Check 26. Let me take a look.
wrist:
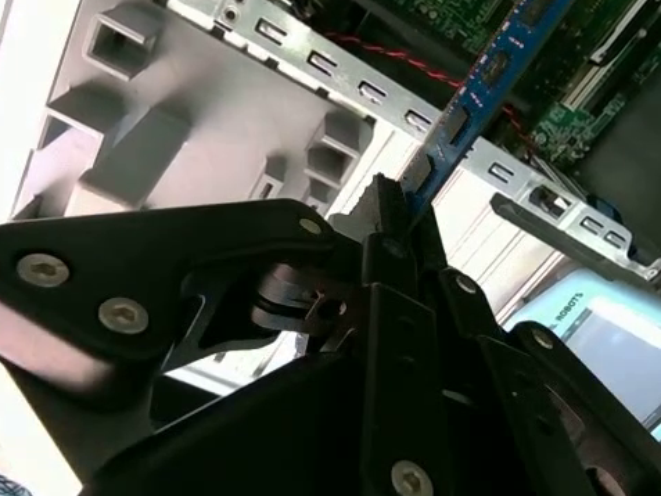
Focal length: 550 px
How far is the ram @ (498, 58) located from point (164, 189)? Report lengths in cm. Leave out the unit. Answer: 32.1
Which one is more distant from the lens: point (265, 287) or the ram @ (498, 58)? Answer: ram @ (498, 58)
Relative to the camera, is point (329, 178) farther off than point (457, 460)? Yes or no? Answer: yes
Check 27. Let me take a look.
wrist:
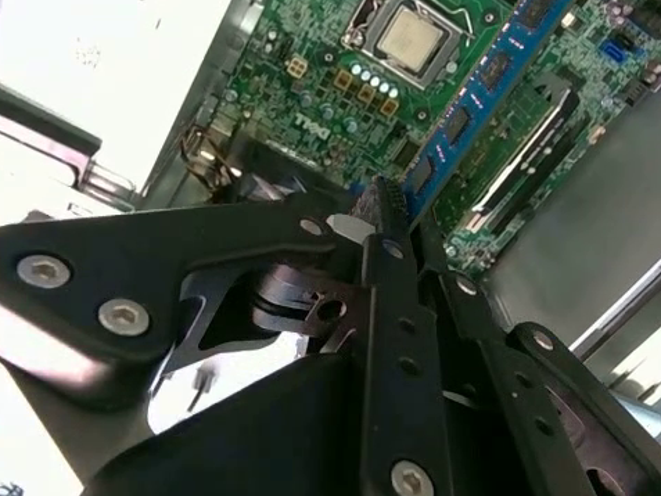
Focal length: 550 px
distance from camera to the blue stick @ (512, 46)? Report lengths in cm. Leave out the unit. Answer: 14.8
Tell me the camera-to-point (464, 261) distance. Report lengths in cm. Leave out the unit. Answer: 43.9
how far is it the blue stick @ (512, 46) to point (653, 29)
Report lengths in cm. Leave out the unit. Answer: 26.2
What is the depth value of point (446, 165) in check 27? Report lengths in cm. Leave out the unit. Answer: 15.1
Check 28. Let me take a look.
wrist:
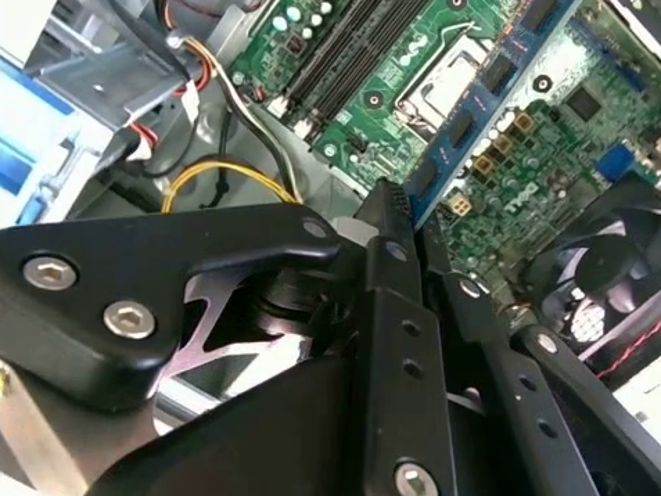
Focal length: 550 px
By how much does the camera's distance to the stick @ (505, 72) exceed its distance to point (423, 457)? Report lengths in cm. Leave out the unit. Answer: 7.8
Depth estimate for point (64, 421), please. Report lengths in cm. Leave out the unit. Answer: 7.1
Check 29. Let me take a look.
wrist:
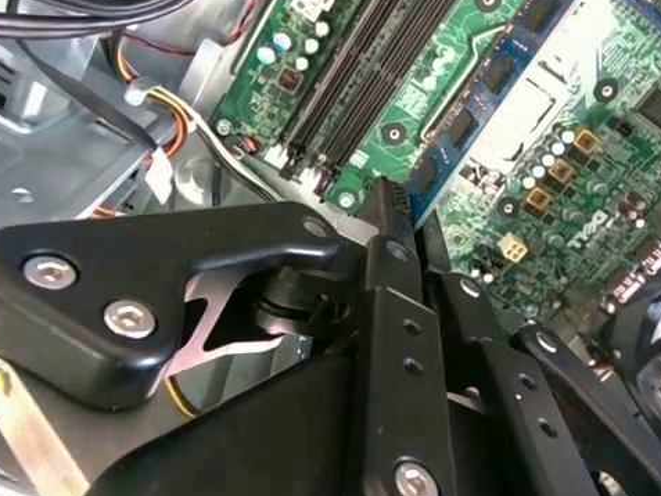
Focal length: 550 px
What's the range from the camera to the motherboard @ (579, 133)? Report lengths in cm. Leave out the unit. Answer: 26.4
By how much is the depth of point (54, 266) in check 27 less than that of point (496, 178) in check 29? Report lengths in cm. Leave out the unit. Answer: 20.2
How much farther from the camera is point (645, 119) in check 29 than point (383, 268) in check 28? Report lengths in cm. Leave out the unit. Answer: 15.0
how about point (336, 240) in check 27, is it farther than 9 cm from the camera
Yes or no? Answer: yes
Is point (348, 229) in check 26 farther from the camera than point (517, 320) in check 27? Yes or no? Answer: no
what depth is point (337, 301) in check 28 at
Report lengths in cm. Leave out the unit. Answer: 11.6
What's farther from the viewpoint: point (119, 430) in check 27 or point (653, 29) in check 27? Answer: point (653, 29) in check 27
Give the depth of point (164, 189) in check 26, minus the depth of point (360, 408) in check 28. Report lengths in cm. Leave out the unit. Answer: 34.3
